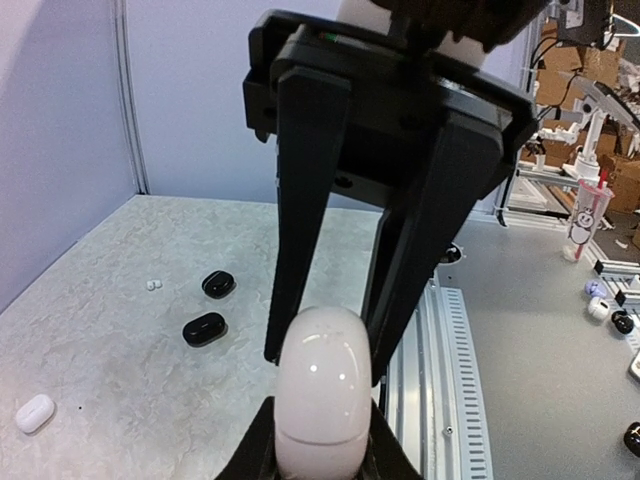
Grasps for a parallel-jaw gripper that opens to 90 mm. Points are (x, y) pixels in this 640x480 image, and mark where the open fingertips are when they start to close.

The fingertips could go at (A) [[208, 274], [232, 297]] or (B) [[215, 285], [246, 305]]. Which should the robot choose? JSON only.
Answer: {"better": "A", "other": "finger_hits_object"}

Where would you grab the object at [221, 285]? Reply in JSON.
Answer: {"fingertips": [[199, 299], [234, 274]]}

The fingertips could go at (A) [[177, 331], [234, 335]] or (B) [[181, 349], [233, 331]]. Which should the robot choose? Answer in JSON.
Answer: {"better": "A", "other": "slips"}

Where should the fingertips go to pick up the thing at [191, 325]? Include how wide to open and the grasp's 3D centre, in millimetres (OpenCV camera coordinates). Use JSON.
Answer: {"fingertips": [[181, 344], [227, 320]], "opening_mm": 82, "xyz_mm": [-167, 143, 471]}

